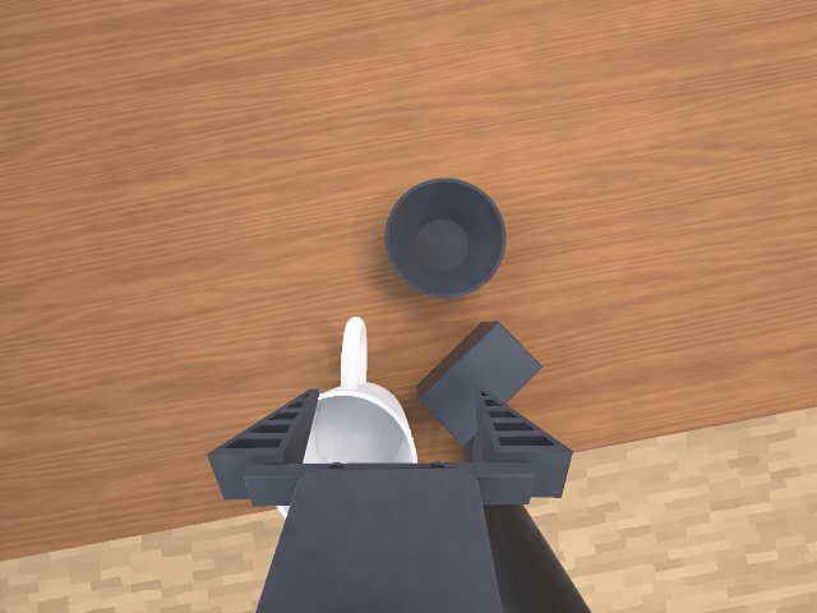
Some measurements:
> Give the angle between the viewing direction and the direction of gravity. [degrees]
3
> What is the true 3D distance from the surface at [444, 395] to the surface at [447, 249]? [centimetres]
10.9
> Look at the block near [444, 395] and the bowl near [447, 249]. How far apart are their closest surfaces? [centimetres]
2.3
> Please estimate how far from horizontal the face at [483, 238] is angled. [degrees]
50
